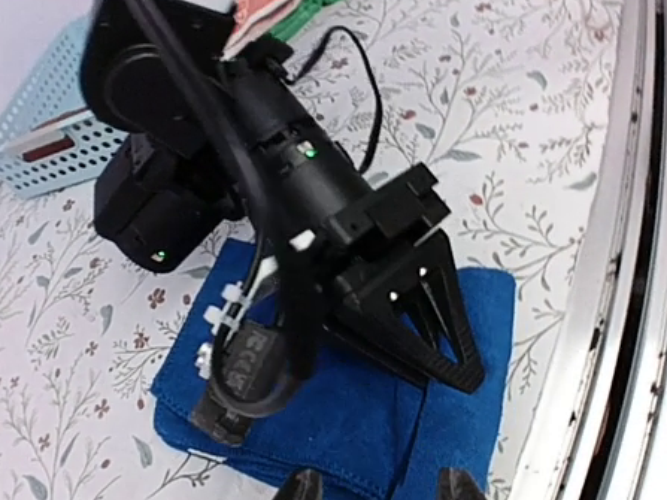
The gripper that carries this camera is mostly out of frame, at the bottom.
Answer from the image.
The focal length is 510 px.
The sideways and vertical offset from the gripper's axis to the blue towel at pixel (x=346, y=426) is 17 millimeters left and 116 millimeters down.
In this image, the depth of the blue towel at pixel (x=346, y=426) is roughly 258 millimeters.
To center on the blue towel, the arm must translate left.
